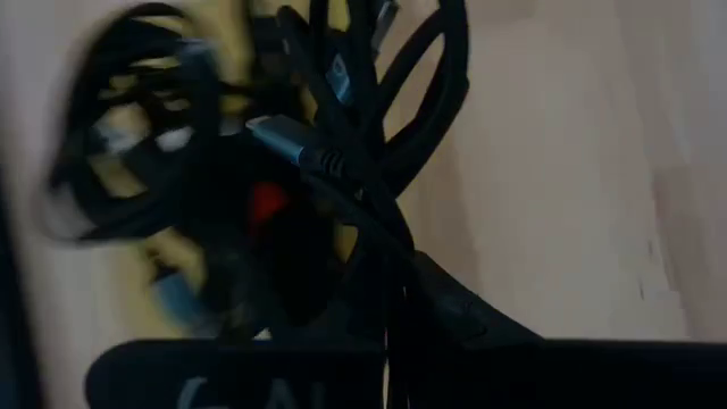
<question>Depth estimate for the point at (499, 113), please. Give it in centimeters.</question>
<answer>approximately 22.0 centimeters</answer>
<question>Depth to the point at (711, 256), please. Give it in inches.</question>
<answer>approximately 8.5 inches</answer>
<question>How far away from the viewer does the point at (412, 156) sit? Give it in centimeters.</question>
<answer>approximately 13.2 centimeters</answer>
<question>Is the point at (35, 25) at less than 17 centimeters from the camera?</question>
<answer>no</answer>
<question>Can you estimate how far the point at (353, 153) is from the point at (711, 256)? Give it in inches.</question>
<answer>approximately 9.2 inches</answer>
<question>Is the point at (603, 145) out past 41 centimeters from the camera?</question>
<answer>no</answer>
